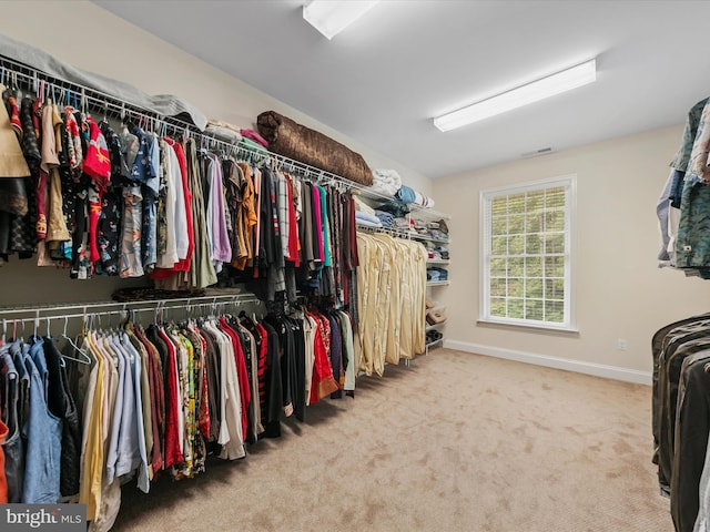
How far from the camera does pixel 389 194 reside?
3295 millimetres

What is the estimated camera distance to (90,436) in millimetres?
1210

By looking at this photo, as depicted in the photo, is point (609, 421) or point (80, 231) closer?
point (80, 231)

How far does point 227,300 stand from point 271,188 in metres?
0.84

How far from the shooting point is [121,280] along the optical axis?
175 centimetres

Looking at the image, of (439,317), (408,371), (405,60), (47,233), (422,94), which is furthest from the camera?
(439,317)

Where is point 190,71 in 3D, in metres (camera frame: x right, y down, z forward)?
(-1.13, -1.34, 2.06)

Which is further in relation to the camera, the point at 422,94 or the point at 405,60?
the point at 422,94

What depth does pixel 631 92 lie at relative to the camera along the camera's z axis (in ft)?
7.90

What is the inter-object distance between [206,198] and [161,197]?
229mm

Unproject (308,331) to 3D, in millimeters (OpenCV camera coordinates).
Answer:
(-331, 474, 2150)

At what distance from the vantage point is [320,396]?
2209mm

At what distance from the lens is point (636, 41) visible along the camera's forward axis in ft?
6.10

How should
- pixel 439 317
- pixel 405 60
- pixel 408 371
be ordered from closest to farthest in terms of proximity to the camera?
1. pixel 405 60
2. pixel 408 371
3. pixel 439 317

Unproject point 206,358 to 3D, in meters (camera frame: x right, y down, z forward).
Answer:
(-0.79, 0.49, 1.59)

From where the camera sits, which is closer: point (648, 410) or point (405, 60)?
point (405, 60)

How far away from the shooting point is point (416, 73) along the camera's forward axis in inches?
87.2

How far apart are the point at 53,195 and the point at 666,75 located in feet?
12.4

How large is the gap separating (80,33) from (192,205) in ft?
3.76

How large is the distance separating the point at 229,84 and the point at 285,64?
47 cm

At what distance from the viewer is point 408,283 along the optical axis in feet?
10.5

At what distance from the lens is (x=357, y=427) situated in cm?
221

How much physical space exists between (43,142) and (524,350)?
181 inches
